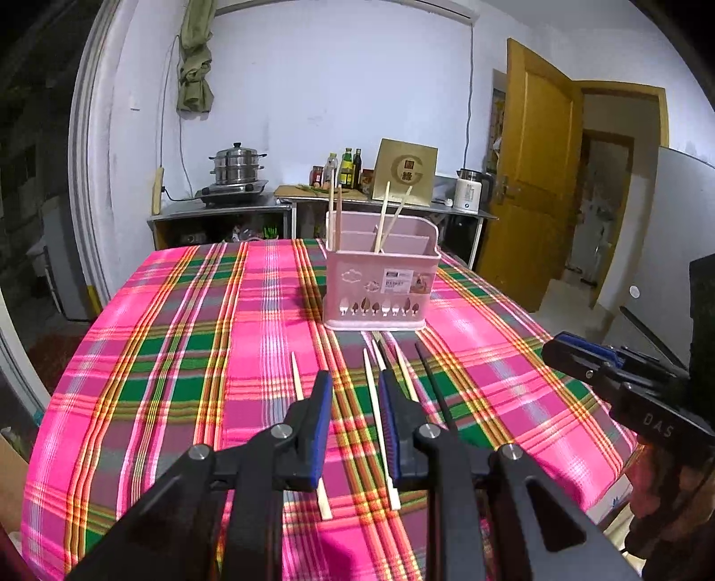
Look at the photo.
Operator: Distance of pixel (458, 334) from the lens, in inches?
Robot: About 14.7 inches.
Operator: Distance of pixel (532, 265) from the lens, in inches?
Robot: About 65.4 inches.
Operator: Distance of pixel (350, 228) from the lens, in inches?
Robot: About 15.1 inches.
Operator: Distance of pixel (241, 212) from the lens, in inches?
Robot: About 43.2 inches.
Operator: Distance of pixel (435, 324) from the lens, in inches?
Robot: About 15.4 inches.
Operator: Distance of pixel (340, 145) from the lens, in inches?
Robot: About 56.3 inches.
